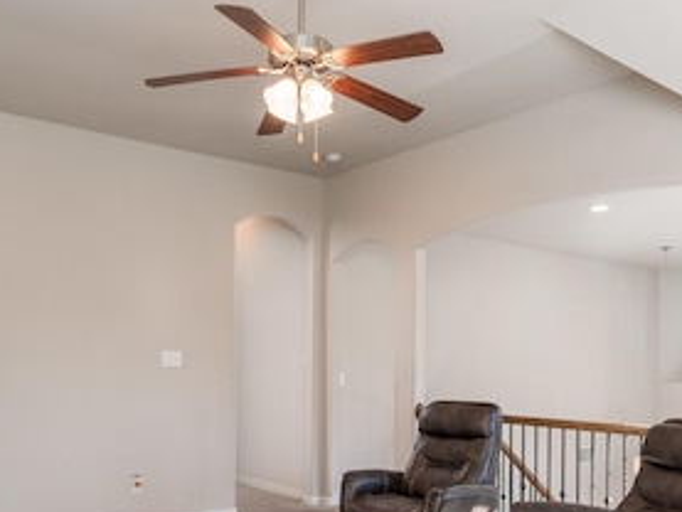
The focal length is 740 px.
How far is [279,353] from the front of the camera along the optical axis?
24.0ft

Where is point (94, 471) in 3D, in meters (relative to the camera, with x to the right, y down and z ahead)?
(-1.82, 1.60, 5.23)

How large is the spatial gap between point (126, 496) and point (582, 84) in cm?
423

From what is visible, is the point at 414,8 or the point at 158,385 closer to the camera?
the point at 414,8

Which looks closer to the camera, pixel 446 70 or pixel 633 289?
pixel 446 70

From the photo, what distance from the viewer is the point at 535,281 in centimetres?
851

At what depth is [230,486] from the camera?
593 cm

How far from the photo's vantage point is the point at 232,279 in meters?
6.15

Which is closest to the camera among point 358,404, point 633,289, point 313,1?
point 313,1

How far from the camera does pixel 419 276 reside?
230 inches

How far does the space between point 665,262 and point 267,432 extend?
5685 mm

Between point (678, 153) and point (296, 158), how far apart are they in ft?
9.98

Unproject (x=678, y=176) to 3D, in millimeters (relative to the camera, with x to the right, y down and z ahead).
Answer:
(1863, -416, 4193)

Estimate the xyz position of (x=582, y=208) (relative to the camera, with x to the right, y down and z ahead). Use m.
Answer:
(2.04, -0.37, 6.37)

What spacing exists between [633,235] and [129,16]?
5.75 m

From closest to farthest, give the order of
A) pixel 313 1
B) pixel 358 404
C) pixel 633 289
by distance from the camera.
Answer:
1. pixel 313 1
2. pixel 358 404
3. pixel 633 289

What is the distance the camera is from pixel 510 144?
16.9 feet

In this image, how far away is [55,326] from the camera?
17.1ft

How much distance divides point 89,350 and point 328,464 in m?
2.39

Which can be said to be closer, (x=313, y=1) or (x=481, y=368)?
(x=313, y=1)

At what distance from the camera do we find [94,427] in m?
5.29

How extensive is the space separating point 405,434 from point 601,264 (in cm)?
482

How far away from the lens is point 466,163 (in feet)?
18.0
